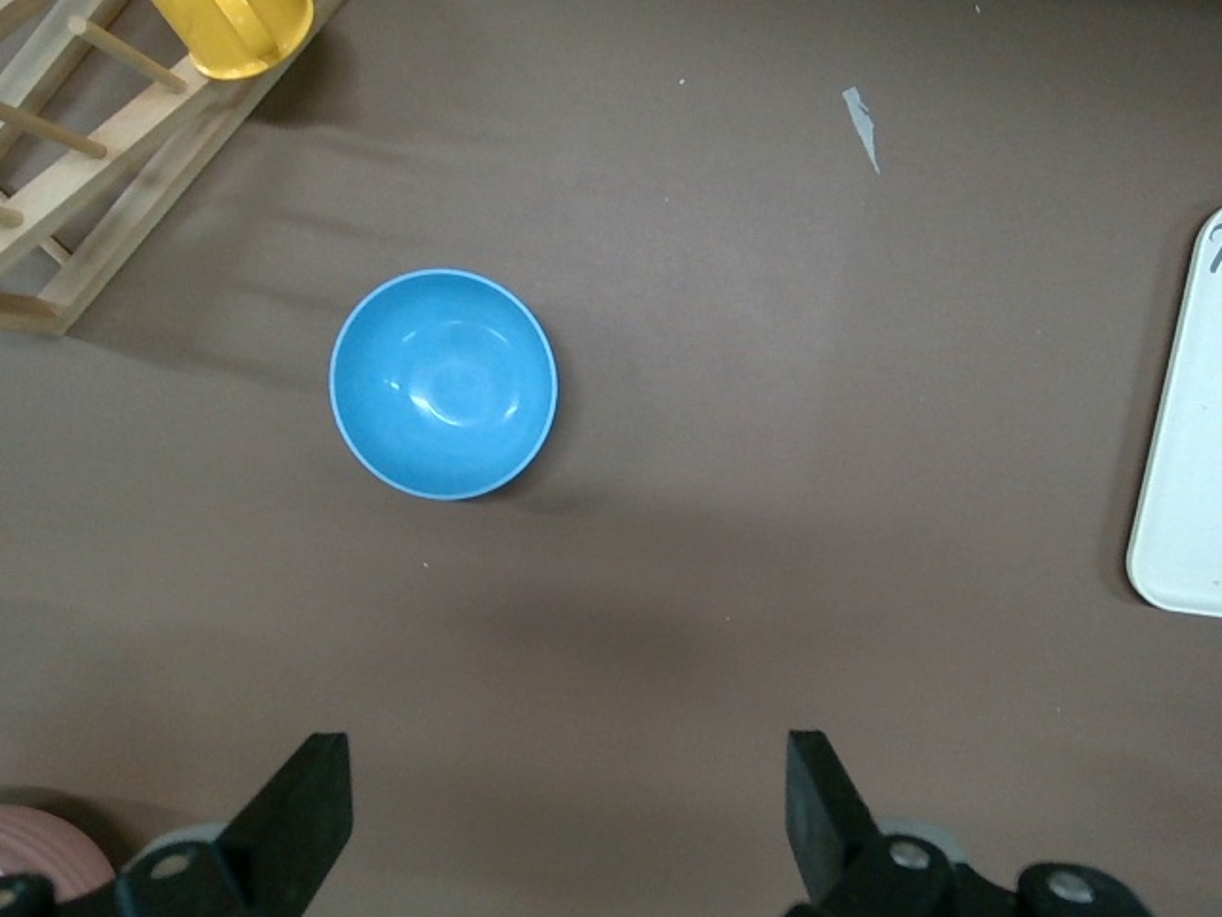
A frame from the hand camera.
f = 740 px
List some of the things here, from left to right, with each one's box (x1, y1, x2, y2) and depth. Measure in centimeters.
wooden dish rack: [0, 0, 296, 334]; 42.9 cm
pink plate: [0, 806, 115, 902]; 48.0 cm
blue bowl: [330, 269, 558, 501]; 47.5 cm
torn paper scrap: [842, 86, 880, 174]; 46.1 cm

